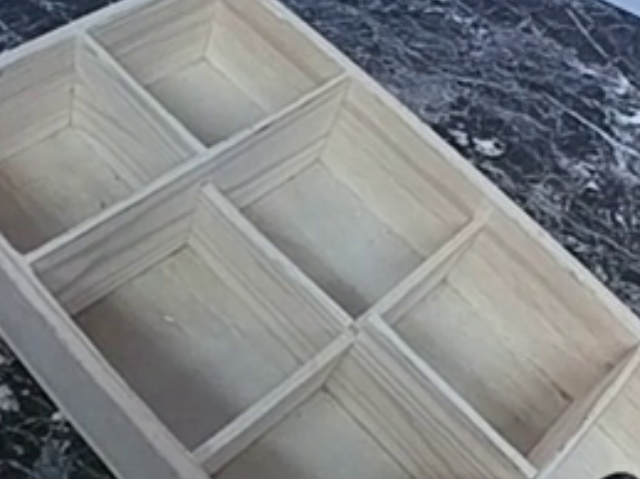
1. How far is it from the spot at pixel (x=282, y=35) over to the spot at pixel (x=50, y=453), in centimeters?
18.5 cm.
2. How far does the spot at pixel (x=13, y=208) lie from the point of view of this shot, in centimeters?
30.5 cm.
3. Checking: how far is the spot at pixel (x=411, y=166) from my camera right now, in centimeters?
32.3 cm.
